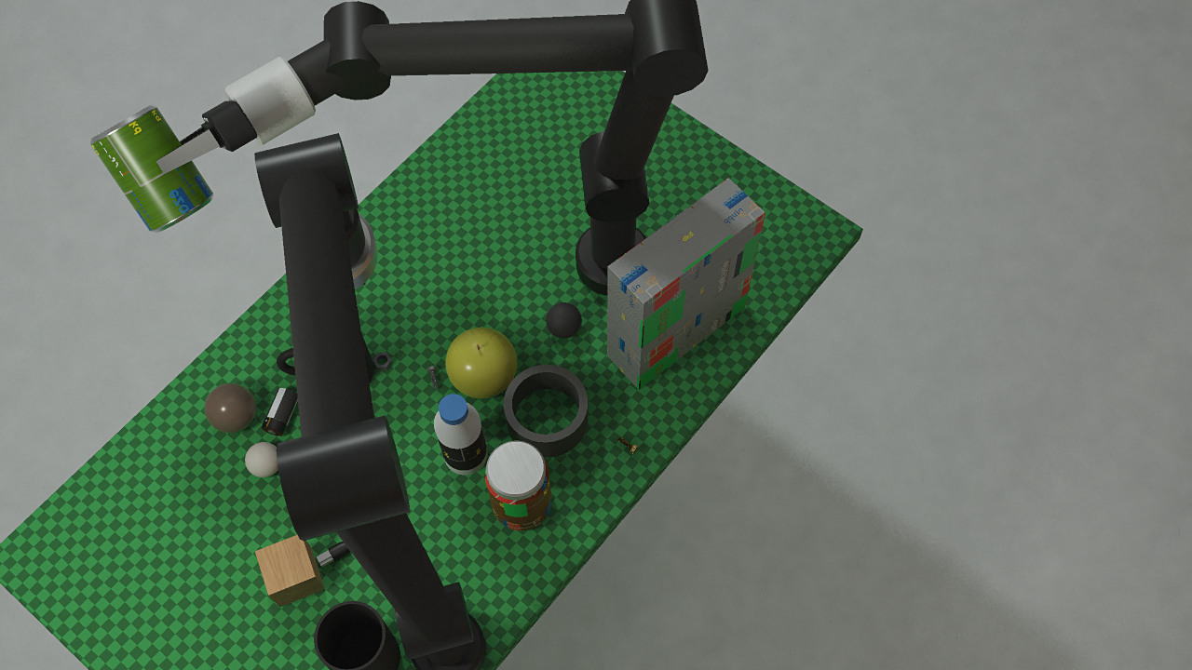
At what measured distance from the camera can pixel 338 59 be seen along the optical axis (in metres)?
1.288

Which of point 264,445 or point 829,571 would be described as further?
point 829,571

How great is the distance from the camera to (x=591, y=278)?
59.72 inches

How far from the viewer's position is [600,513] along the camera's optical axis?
142.3cm

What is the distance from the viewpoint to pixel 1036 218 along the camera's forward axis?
241.3 cm

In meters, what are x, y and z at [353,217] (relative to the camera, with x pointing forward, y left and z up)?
(1.048, 0.200, 0.097)

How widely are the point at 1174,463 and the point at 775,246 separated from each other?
3.449 feet

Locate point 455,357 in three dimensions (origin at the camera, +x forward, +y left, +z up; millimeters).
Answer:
(1433, 158, -26)

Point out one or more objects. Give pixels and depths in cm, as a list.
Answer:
- block [290, 570]: 134.4 cm
- can [144, 175]: 124.8 cm

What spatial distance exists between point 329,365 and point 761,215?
654mm

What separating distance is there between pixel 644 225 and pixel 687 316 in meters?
0.212

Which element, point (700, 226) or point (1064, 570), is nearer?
point (700, 226)

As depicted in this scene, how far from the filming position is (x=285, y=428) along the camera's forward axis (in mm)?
1457

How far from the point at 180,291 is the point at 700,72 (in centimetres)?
147.6

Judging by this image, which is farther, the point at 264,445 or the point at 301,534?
the point at 264,445

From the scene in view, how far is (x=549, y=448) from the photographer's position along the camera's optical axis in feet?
4.685

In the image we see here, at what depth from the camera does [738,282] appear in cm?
144.7

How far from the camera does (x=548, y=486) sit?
1.349 meters
